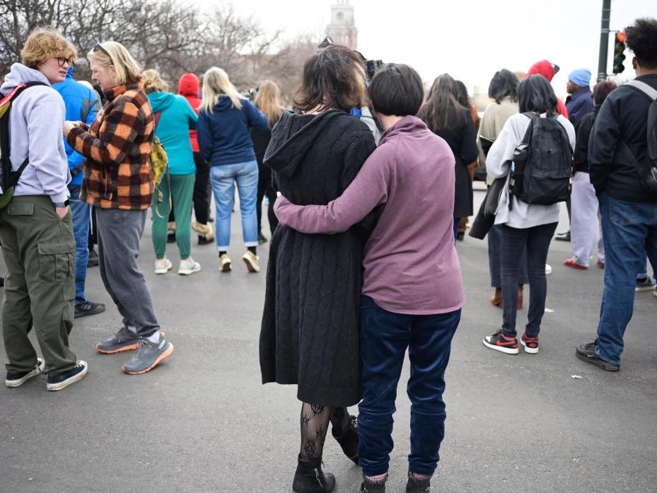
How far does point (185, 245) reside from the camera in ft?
22.8

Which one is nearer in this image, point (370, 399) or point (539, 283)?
point (370, 399)

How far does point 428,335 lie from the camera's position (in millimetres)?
2726

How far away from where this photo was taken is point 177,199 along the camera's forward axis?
6.95 m

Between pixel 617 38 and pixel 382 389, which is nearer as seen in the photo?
pixel 382 389

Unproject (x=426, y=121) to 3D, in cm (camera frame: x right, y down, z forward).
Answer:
(96, -122, 625)

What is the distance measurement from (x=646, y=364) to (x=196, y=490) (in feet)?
10.9

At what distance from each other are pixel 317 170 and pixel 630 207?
2.65 m

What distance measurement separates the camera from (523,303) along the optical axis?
6.16 meters

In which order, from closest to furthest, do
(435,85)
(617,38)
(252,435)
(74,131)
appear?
(252,435), (74,131), (435,85), (617,38)

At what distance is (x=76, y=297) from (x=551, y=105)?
13.9 feet

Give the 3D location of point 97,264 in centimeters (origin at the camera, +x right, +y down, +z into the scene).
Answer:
(-260, 20, 736)

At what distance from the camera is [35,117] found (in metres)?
3.86

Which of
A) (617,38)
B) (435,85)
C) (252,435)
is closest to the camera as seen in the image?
(252,435)

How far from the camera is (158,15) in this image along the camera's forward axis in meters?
24.7

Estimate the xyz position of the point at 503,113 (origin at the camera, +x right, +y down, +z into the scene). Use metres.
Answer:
(1.70, -1.29, 6.21)

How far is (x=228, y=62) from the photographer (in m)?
39.1

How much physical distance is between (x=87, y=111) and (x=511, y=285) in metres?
3.77

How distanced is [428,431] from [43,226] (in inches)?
104

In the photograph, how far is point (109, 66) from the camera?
4322 millimetres

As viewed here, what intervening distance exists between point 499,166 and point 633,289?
51.9 inches

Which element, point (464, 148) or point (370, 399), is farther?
point (464, 148)

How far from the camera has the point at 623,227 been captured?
4.27 m
